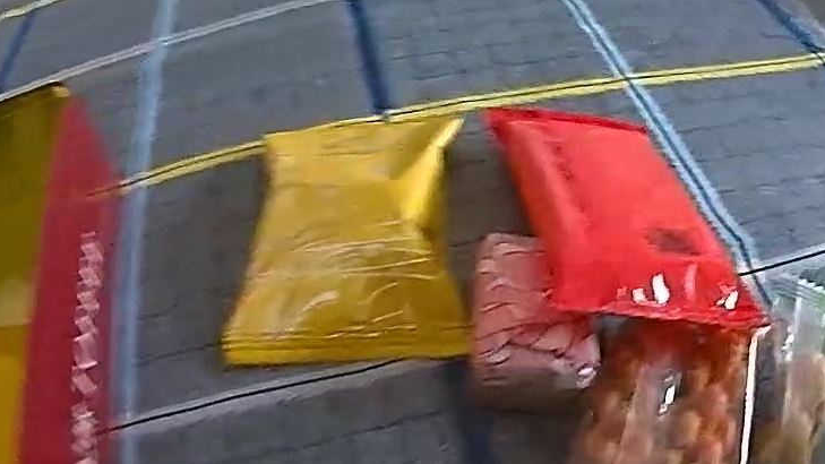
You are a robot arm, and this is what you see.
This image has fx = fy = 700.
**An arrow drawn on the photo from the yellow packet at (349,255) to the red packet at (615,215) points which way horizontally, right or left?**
right

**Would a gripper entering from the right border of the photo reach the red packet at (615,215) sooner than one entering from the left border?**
yes

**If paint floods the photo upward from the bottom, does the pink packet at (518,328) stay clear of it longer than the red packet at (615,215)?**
no

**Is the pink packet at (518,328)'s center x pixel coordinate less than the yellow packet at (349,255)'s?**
no

